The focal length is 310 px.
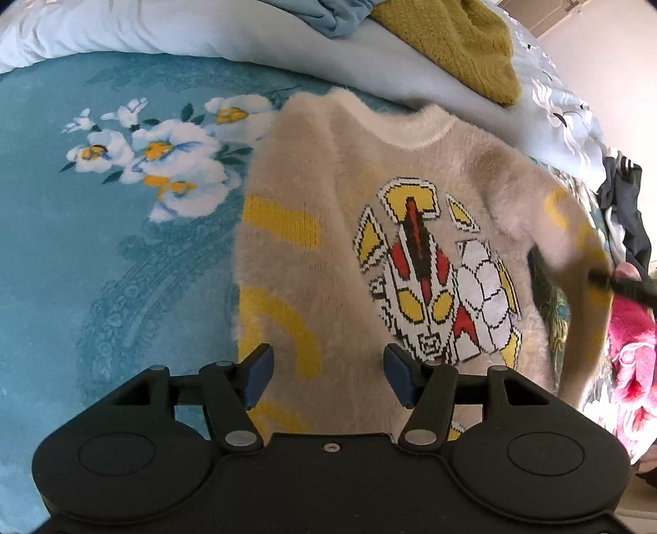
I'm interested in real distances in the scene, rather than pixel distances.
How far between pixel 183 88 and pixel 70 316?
0.219 metres

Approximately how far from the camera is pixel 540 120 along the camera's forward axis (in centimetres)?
40.4

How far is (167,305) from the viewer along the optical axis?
0.180 meters

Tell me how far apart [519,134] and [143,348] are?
531mm

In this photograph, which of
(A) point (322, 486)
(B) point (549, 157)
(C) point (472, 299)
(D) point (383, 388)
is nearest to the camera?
(A) point (322, 486)

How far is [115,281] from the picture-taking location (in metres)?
0.169

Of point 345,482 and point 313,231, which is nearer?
point 345,482

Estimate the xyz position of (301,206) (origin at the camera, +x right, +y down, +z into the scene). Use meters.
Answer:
(-0.017, -0.036, 0.160)

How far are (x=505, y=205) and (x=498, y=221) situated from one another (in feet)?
0.064

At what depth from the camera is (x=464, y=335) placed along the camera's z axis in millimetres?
239

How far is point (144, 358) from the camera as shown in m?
0.165

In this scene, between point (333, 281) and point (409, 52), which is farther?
point (409, 52)

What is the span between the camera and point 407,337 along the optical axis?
0.715 ft

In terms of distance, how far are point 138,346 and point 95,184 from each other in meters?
0.130

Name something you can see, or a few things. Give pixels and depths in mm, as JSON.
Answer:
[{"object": "teal floral bedspread", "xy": [82, 255], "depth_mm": 163}, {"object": "beige sweater", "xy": [369, 263], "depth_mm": 220}, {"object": "pale blue quilt", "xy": [230, 37], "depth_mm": 227}]

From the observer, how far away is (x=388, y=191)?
0.243 metres

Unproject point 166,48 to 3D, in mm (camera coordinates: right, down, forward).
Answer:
(-166, -225, 212)

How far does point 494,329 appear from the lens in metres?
0.256
